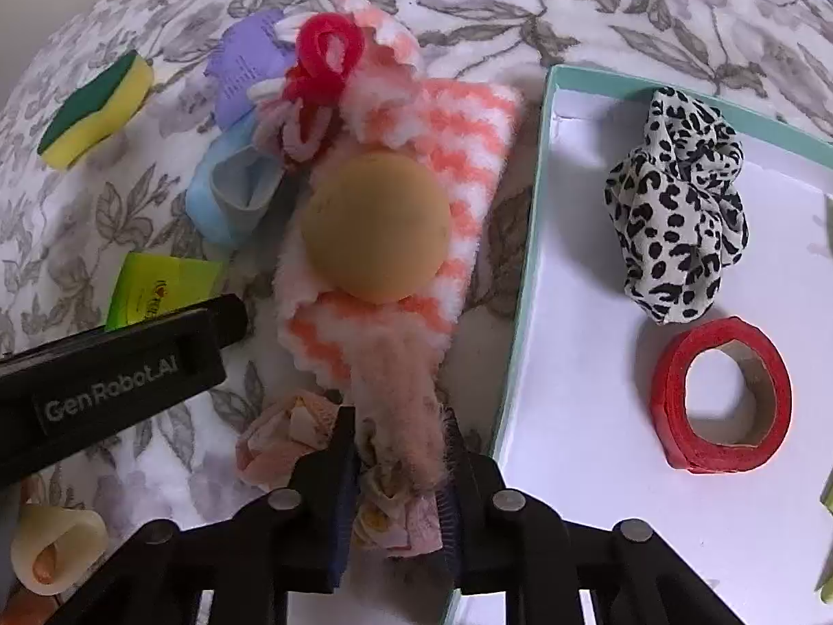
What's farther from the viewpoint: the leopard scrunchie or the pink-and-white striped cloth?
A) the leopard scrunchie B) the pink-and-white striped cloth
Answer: B) the pink-and-white striped cloth
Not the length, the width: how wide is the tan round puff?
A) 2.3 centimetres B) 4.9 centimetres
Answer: B) 4.9 centimetres
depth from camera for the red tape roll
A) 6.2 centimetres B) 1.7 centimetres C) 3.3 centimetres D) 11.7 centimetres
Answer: D) 11.7 centimetres
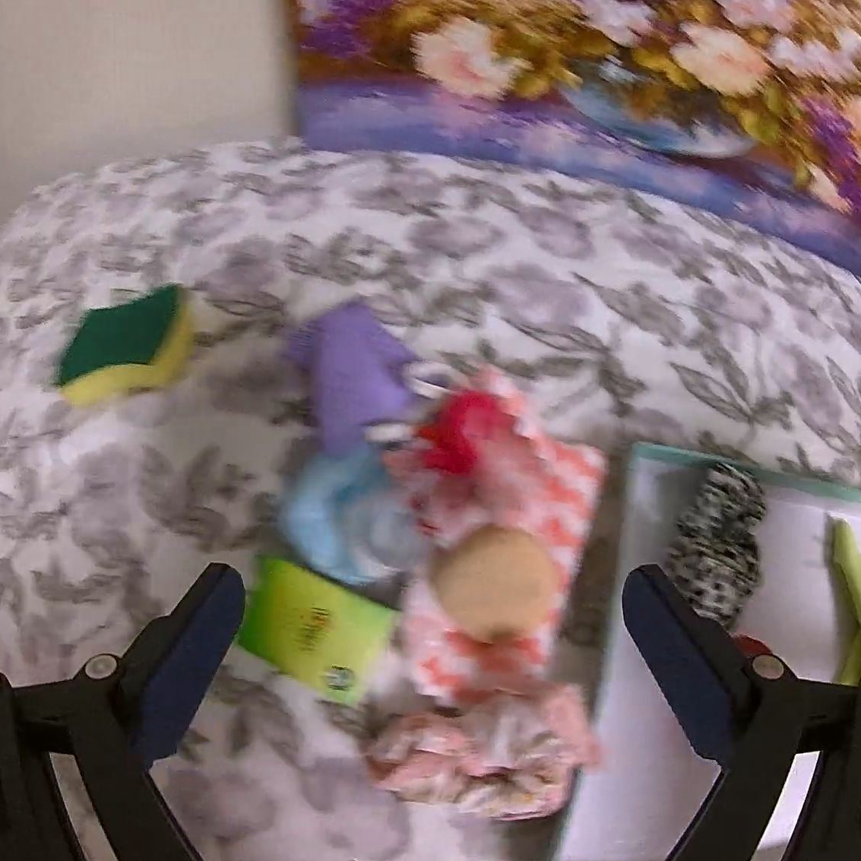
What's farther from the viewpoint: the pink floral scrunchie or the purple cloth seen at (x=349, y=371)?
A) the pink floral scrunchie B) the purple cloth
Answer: B) the purple cloth
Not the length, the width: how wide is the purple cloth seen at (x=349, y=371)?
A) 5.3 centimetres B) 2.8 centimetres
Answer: A) 5.3 centimetres
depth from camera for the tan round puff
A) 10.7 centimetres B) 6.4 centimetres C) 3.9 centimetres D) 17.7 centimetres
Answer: D) 17.7 centimetres
